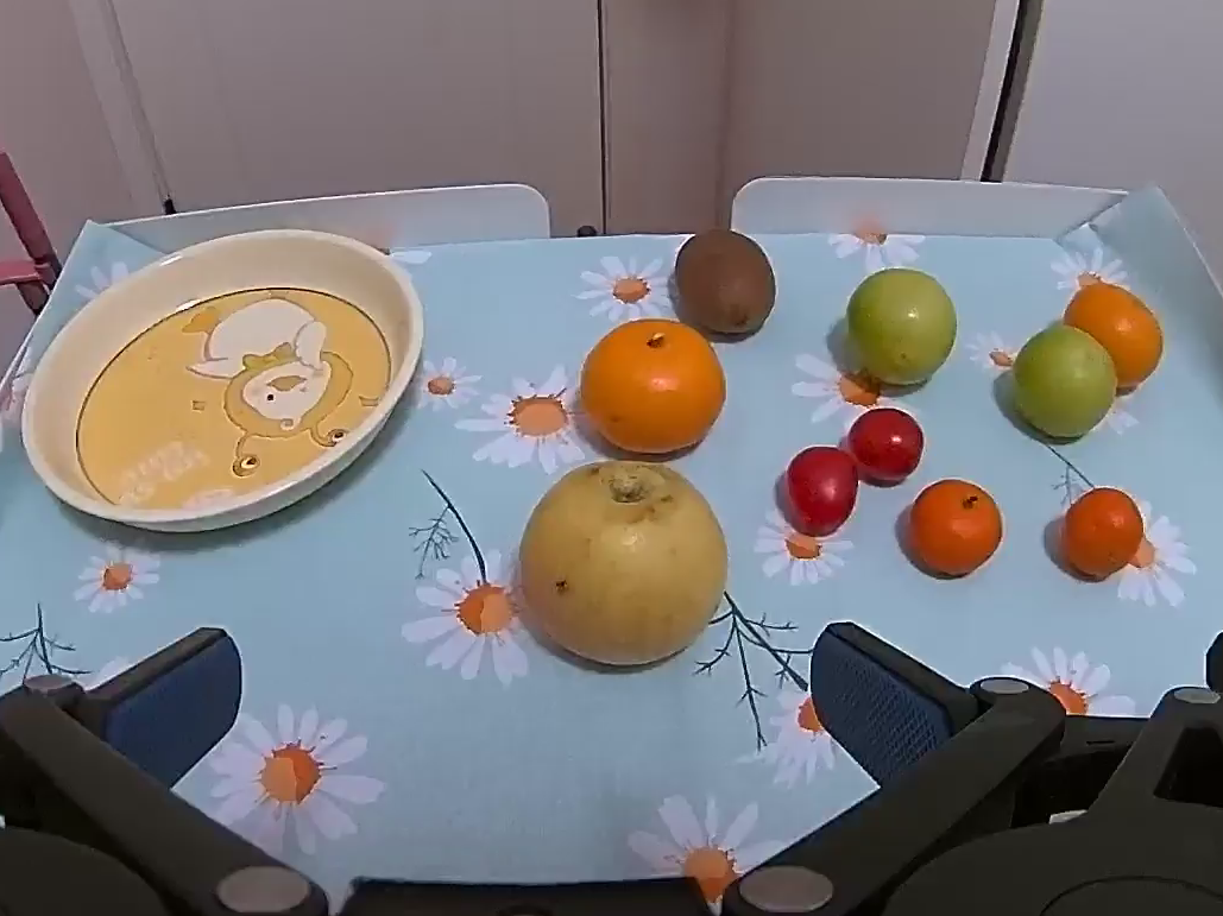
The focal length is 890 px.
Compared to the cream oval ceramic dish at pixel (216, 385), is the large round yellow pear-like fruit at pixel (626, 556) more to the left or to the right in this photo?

right

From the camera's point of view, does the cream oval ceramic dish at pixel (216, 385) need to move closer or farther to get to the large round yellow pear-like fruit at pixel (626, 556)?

closer

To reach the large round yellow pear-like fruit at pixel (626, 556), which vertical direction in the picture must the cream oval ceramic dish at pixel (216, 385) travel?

down

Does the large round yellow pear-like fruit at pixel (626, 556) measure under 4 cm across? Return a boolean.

false

